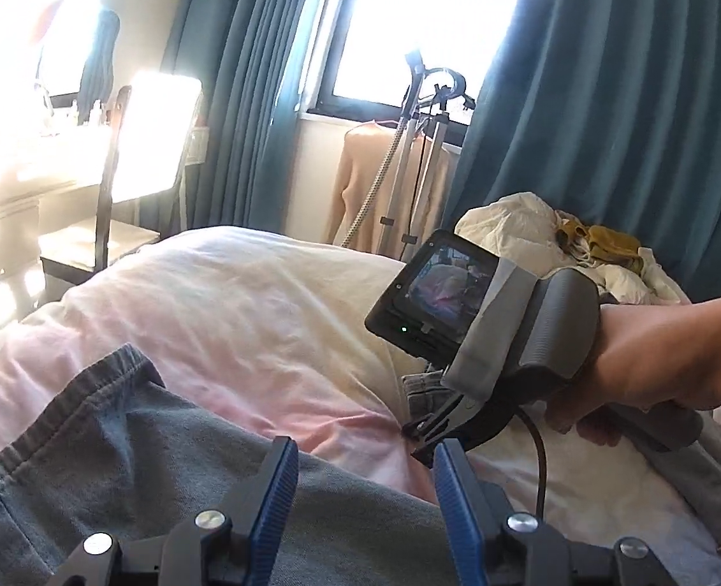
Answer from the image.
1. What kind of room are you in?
You are in a sunlit bedroom, beside a bed.
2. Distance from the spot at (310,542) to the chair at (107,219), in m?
Estimated: 0.964 meters.
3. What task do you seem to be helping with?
Handling or folding grey clothing
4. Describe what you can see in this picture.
A hand holds a dark gripper device with a small screen above a bed with grey clothing on it, while another gripper's jaws show at the bottom, with a chair, teal curtains and a bright window behind.
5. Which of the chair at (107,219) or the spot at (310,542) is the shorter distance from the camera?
The spot at (310,542) is in front.
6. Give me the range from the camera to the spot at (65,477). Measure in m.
About 0.151 meters.
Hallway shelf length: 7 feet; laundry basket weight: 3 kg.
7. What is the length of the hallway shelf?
7 feet
